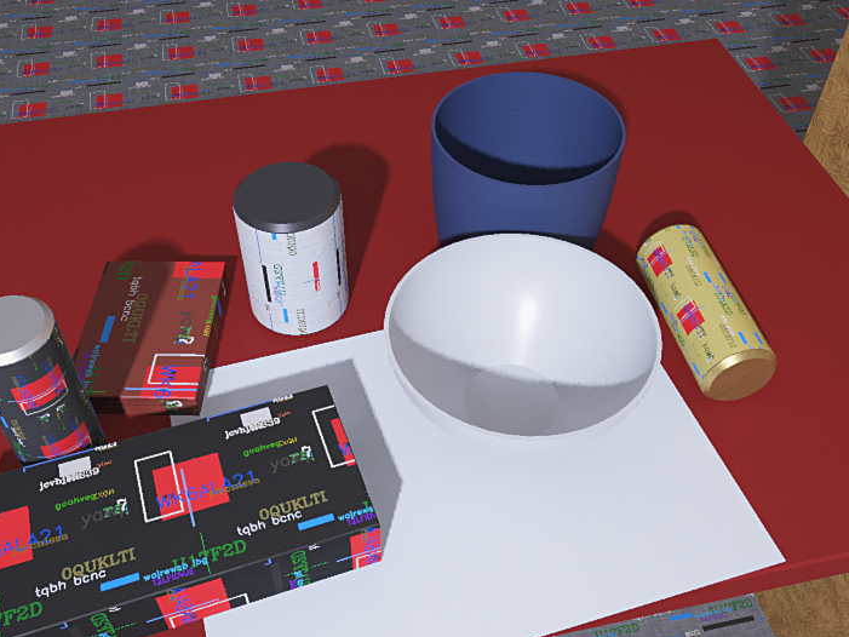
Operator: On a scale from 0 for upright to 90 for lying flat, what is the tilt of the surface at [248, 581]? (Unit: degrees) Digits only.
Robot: 0
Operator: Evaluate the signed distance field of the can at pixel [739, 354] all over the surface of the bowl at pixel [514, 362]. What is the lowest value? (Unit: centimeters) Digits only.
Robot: 4.9
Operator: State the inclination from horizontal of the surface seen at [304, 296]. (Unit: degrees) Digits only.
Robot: 90
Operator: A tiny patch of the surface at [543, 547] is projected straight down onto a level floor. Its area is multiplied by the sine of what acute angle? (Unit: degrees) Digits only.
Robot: 90
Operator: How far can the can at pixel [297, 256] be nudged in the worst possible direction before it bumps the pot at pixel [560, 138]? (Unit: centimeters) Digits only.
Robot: 7.9
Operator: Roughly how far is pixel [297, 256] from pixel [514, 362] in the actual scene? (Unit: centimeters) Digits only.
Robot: 17.3
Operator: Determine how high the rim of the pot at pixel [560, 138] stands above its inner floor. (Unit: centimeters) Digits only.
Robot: 10.6
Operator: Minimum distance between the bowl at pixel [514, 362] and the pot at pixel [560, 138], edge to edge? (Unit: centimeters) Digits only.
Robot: 1.5
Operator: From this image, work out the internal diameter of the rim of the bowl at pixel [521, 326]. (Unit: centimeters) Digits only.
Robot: 16.9
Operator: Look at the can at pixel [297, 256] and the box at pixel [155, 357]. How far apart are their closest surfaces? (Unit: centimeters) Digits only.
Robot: 2.1
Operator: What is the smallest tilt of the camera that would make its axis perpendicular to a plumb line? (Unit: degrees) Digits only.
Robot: 47
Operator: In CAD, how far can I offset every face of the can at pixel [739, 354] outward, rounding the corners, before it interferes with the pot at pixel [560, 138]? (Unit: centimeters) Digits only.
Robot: 3.3
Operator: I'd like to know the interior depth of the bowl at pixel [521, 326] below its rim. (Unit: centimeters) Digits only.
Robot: 7.7
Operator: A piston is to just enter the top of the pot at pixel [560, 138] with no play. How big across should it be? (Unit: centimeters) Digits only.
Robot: 13.7
